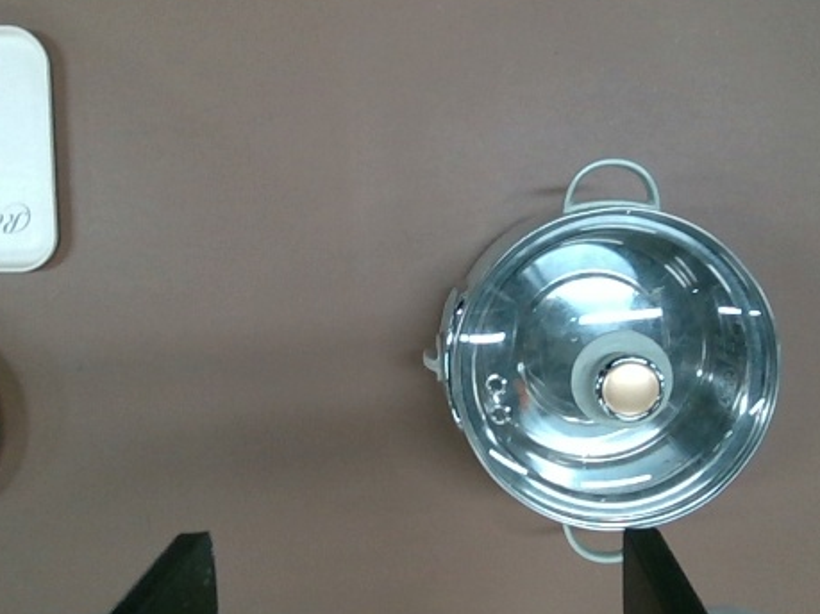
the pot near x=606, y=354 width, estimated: 252 mm
